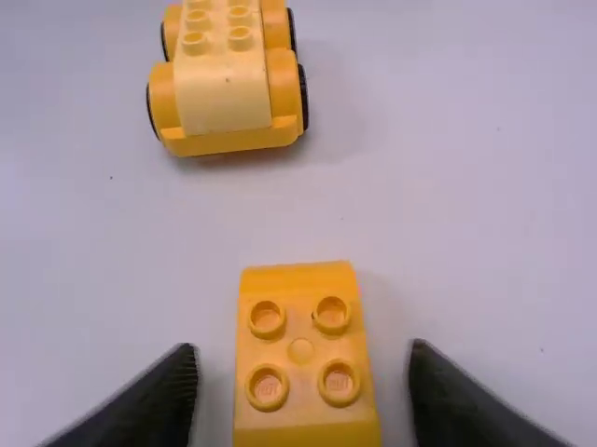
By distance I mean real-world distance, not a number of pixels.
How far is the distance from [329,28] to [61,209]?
168 mm

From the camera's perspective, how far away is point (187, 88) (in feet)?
0.41

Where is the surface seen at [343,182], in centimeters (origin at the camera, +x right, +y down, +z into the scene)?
(1.7, -1.8, 14.4)

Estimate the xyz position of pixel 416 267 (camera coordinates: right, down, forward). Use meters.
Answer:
(0.039, 0.013, 0.121)

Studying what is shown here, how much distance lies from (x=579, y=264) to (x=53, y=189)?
0.20 meters

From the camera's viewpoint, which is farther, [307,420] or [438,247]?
[438,247]

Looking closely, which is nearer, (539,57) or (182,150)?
(182,150)

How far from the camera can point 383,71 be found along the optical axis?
183 millimetres

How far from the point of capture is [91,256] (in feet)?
0.43

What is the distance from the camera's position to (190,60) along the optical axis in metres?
0.13

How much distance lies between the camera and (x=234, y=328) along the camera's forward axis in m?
0.11

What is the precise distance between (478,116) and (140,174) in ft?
0.49

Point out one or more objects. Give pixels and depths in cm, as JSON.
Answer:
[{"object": "block", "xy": [304, 413], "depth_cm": 7.8}]

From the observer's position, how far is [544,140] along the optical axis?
0.15 meters

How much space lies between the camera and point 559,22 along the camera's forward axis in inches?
7.91

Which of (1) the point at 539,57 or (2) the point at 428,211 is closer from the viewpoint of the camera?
(2) the point at 428,211

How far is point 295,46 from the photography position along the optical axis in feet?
0.58

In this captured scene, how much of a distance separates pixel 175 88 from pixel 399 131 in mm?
92
